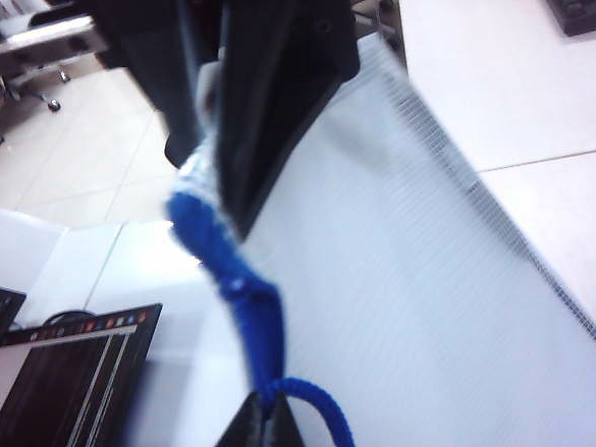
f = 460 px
**Question:** Check which of the spot at pixel column 585, row 61 and the spot at pixel column 277, row 100 is farther from the camera.
**Answer:** spot at pixel column 585, row 61

**Question:** Tell me the distance from the viewpoint to the spot at pixel column 590, row 209. I need it in inches. Digits only.
**Answer:** 15.7

**Question:** Is the spot at pixel column 18, row 191 less than 190 inches from the camera?
**Answer:** Yes

**Question:** Given the spot at pixel column 102, row 153 and the spot at pixel column 62, row 245, return the one closer to the camera.
**Answer:** spot at pixel column 62, row 245

**Question:** For this image, determine the depth of the spot at pixel column 289, row 105. I need it in inches. Digits only.
**Answer:** 5.5

**Question:** Please give distance of the spot at pixel column 585, row 61 from the spot at pixel column 289, row 105. I need it in inches. Digits only.
**Answer:** 20.1

